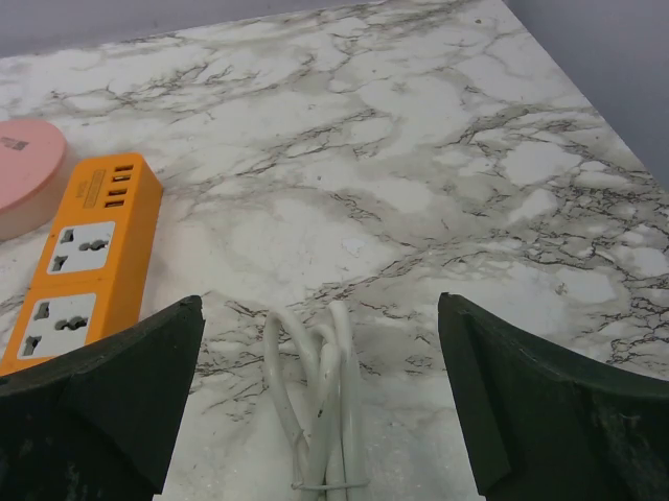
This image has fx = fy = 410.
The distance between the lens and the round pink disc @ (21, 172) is 28.2 cm.
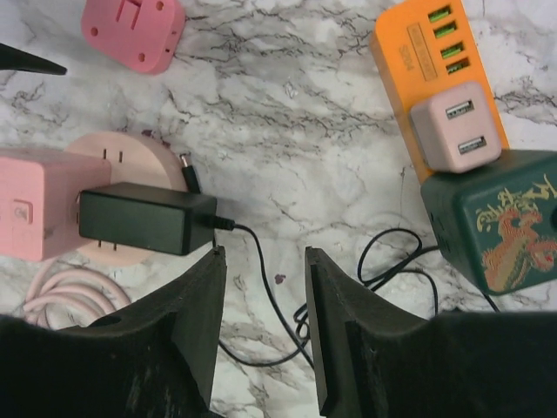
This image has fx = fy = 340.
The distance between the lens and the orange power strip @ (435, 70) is 20.0 cm.
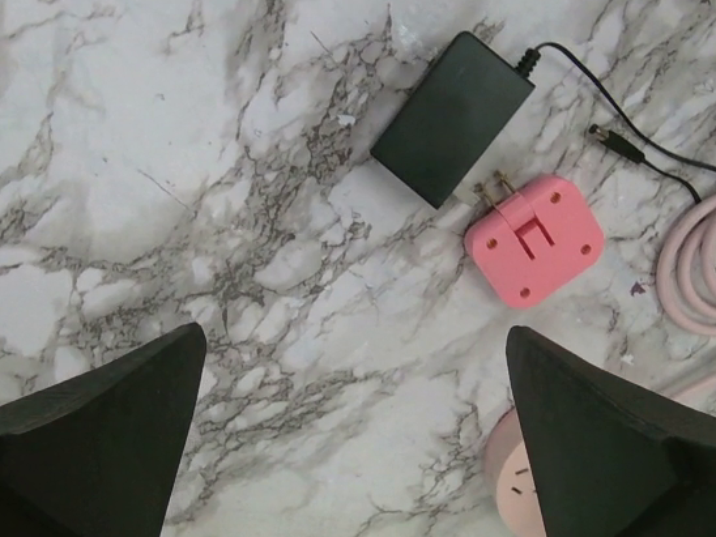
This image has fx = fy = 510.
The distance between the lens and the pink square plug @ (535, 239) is 26.8 cm.
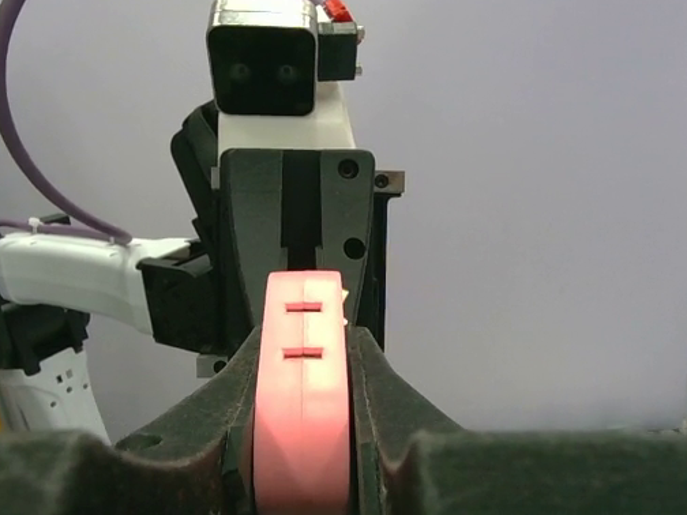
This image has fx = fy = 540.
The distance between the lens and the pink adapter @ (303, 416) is 9.0 cm.
